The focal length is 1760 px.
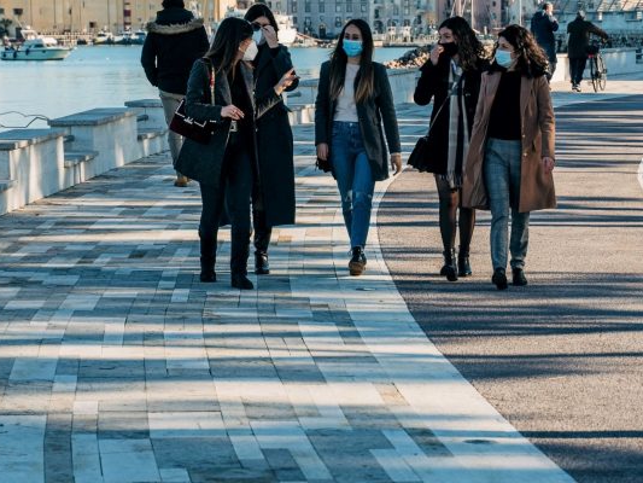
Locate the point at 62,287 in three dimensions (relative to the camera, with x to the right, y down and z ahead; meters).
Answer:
(-1.59, 0.28, 10.80)

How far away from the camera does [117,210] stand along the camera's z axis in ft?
49.8

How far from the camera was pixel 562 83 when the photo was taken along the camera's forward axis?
40672 millimetres

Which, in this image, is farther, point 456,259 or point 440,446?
point 456,259

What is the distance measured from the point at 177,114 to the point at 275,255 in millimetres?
1877

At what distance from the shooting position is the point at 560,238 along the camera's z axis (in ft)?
43.9

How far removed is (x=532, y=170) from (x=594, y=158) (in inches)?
390

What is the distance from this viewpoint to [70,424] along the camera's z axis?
283 inches

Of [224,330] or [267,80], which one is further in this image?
[267,80]

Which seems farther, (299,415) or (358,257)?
(358,257)

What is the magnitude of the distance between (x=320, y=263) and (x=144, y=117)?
11.4 metres

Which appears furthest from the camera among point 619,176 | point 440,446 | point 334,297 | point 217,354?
point 619,176

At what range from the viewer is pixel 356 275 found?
1134 centimetres

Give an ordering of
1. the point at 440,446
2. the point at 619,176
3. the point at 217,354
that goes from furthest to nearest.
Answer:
the point at 619,176 > the point at 217,354 > the point at 440,446

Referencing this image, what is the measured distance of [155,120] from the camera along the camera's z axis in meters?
23.1

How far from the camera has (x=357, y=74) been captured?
37.0 ft

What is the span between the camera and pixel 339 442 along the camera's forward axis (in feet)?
22.7

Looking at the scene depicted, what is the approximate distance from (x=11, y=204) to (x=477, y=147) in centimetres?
548

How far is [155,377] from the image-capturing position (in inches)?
321

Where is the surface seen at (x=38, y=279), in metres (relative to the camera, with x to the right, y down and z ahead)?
(-1.79, 0.24, 11.13)

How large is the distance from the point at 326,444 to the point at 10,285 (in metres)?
4.47

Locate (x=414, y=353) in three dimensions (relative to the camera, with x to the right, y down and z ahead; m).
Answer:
(0.47, 0.56, 8.86)

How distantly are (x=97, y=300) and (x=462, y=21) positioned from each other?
286 cm
